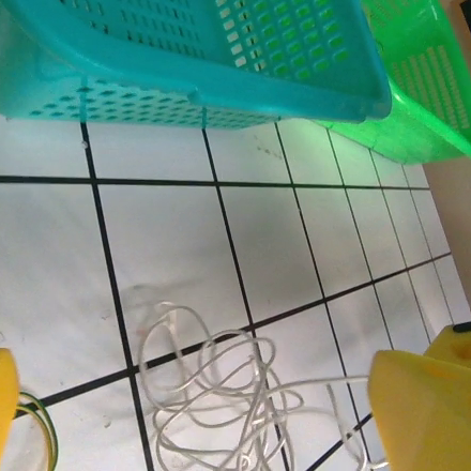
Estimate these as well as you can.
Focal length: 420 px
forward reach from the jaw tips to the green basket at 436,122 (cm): 30.1
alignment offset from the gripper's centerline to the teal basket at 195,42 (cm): right: 0.5, then up: 4.8
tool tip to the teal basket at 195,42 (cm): 28.3
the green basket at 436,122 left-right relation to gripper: right
